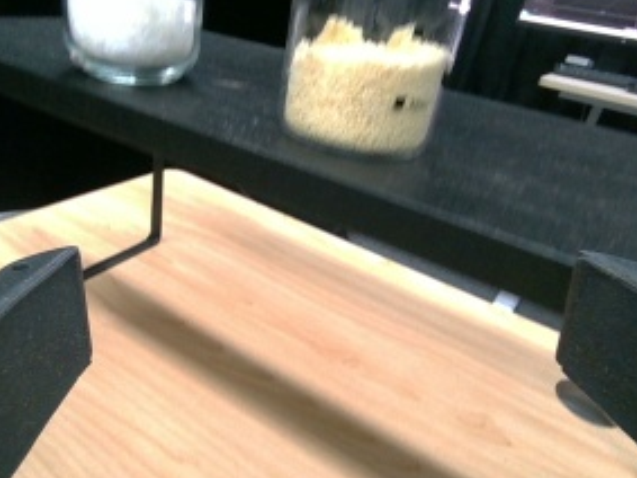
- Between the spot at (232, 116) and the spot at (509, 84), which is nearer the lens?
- The spot at (232, 116) is closest.
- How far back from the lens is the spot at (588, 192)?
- About 17.5 cm from the camera.
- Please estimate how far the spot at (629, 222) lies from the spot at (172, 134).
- Straight line: 15.2 cm.
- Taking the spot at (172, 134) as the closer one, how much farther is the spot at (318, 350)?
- I'd say 22.9 cm.
